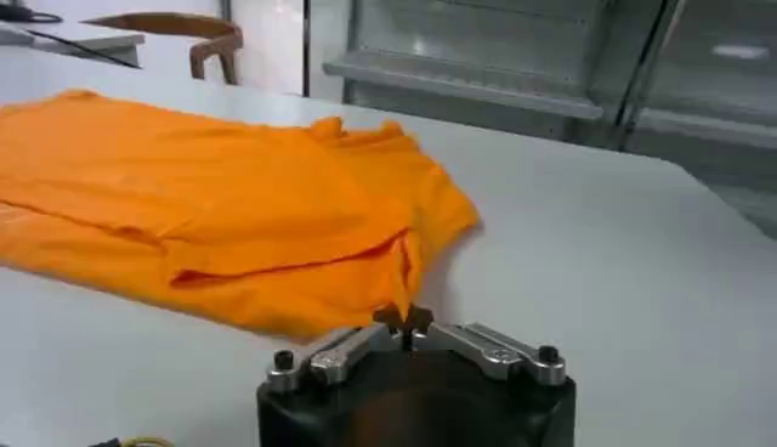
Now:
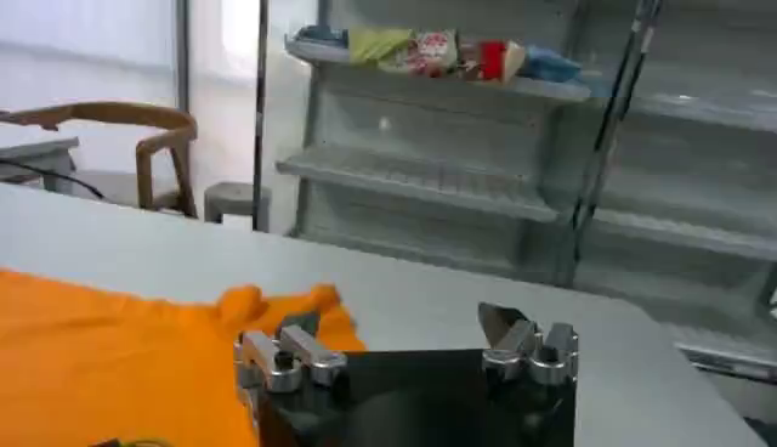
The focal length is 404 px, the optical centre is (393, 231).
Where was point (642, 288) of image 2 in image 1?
hidden
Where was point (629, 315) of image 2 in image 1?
[666, 170]
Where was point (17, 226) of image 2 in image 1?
[123, 87]
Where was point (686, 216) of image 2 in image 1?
[744, 117]
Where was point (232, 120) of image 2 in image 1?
[275, 30]
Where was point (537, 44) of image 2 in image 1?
out of view
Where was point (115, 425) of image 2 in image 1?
[245, 190]
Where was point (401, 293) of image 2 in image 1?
[454, 142]
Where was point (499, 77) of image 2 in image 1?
out of view
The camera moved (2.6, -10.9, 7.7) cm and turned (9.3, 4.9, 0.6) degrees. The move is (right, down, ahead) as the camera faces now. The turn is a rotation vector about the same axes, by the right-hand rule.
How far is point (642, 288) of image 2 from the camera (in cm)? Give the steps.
Match in image 1: hidden, so can't triangulate
Estimated depth: about 143.4 cm
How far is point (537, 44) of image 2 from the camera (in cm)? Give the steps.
Match in image 1: out of view, so can't triangulate
Estimated depth: about 142.3 cm
